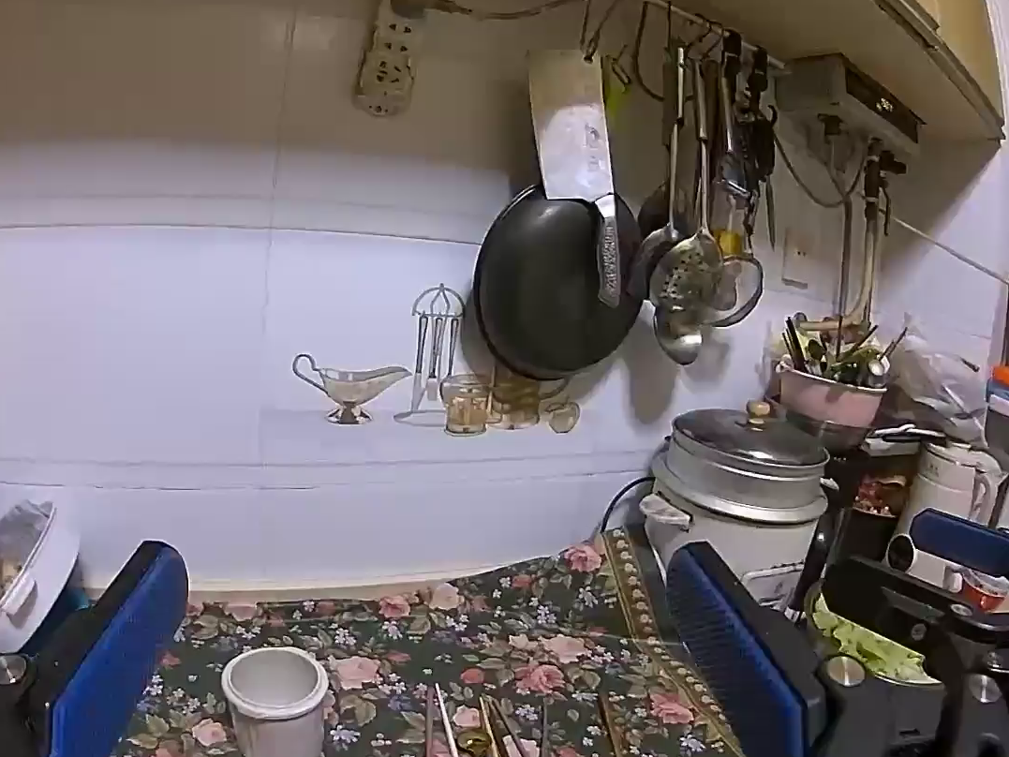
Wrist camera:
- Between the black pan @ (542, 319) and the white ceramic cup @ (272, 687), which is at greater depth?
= black pan
